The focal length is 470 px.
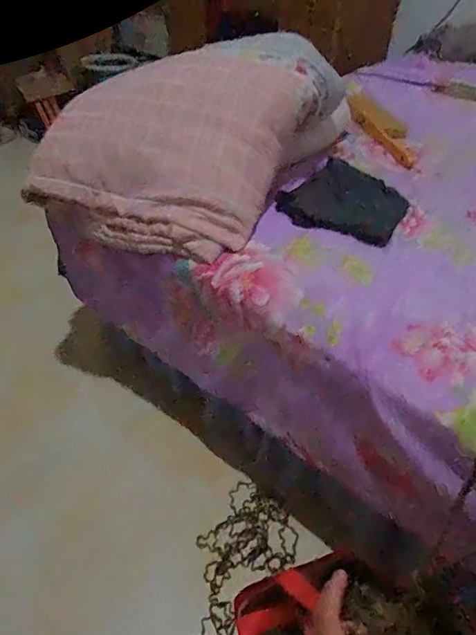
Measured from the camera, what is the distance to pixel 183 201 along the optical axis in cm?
74.6

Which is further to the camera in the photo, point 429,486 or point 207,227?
point 207,227

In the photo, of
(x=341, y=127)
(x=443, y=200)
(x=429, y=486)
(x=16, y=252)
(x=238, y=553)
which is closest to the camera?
(x=429, y=486)

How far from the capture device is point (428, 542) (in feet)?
2.00

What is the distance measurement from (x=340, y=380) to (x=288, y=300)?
13.2cm

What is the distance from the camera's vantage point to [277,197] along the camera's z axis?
792 millimetres

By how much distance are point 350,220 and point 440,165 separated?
37.4 cm

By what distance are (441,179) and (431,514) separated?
26.43 inches

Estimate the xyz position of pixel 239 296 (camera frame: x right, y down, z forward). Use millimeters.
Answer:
(2, -31, 703)

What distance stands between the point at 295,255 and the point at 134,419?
566 mm

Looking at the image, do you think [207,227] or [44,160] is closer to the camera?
[207,227]

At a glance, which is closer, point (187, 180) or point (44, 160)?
point (187, 180)

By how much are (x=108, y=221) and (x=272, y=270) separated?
0.963 ft

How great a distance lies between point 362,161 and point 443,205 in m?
0.19

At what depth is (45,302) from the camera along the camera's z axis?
139.5 centimetres

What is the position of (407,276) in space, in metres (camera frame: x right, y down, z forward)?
(0.250, -0.061, 0.700)

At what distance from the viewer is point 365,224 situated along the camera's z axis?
0.77 metres

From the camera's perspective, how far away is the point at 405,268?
0.71m

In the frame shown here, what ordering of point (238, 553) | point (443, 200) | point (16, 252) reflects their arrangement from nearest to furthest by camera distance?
point (238, 553) < point (443, 200) < point (16, 252)

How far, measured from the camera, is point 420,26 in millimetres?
1786

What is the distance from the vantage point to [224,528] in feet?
2.72

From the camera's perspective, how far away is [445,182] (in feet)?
3.16

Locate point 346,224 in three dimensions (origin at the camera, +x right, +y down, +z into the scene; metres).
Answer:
(0.175, -0.150, 0.766)
